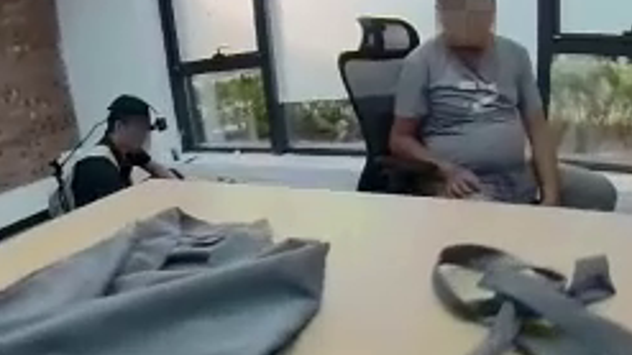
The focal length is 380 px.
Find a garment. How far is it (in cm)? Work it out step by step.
Pixel: (469, 105)
Edge pixels: (394, 108), (524, 120)
Size in pixels = sqrt((524 - 394)^2 + (120 - 108)^2) = 131 px
Actual size ≈ 44.6 cm
Depth = focal length * actual size / size in pixels = 380 * 44.6 / 131 = 129.4 cm
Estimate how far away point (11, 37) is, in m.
2.341
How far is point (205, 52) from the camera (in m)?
2.582
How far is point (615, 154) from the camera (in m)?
1.824
